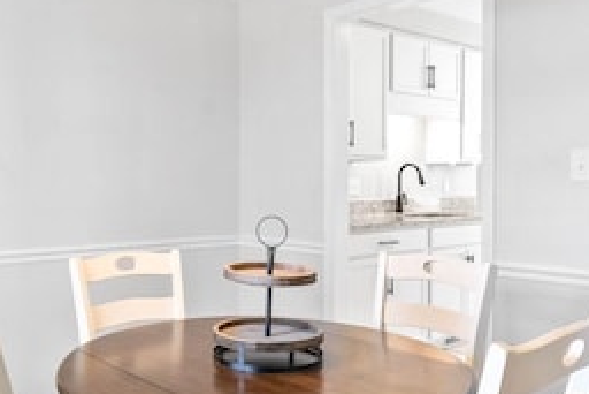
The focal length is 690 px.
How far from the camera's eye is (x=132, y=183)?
3.56m

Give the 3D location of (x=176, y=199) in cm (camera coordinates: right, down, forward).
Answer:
(-66, 1, 374)

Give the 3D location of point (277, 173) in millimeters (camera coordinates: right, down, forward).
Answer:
(-114, -132, 3837)

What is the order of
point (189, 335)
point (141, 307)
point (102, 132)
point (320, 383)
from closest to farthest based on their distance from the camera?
point (320, 383)
point (189, 335)
point (141, 307)
point (102, 132)

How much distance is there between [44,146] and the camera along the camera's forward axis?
322 centimetres

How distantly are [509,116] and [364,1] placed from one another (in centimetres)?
96

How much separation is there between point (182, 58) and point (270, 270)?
2347mm

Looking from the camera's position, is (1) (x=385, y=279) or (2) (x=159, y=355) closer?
(2) (x=159, y=355)

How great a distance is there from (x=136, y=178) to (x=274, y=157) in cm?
77

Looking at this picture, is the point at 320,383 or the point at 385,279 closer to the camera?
the point at 320,383

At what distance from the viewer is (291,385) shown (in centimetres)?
151

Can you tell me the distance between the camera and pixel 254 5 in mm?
3915

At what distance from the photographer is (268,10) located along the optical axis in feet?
12.6

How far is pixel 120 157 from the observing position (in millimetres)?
3515

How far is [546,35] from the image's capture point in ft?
8.96

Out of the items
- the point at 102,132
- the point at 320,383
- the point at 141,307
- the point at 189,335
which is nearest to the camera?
the point at 320,383

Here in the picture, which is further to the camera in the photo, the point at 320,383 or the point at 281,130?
the point at 281,130

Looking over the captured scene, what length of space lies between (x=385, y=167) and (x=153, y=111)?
6.79 ft

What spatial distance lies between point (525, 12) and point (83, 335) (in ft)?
6.66

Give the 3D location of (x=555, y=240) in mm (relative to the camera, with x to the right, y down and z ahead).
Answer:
(953, 156, 2728)

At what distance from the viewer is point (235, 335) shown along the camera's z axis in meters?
1.69

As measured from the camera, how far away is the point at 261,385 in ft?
4.92

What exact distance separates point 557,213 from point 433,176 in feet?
9.55
